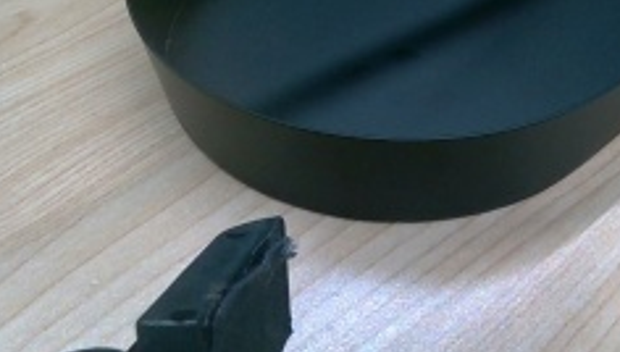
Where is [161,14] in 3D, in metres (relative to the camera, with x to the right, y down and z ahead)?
(-0.044, -0.049, 0.189)

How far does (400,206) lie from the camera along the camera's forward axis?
13.7 cm

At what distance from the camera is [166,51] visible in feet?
0.63

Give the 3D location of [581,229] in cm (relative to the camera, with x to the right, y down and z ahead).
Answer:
(6.9, 1.3, 13.5)

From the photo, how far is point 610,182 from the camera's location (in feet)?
0.47

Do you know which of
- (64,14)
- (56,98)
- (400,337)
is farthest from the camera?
(64,14)

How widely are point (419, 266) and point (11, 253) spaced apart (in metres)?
0.10

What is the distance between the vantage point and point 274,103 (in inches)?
6.84

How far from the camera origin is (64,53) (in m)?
0.20

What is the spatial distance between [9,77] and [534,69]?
162mm

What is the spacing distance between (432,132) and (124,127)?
0.09 meters

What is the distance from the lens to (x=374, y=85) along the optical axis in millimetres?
174

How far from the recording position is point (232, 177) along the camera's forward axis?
159 mm

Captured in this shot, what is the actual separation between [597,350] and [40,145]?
0.513 ft

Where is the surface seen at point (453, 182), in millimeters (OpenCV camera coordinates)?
(34, 1, 130)

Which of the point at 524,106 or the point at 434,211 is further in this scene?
the point at 524,106

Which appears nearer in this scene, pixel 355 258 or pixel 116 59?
pixel 355 258

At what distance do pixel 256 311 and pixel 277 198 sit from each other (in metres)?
0.07

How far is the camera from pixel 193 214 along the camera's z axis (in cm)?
15.3

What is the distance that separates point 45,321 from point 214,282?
0.08 meters

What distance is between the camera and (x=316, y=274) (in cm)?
13.7

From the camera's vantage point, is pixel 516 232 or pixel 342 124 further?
pixel 342 124

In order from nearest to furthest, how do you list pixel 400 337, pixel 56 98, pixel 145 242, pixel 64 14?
pixel 400 337
pixel 145 242
pixel 56 98
pixel 64 14
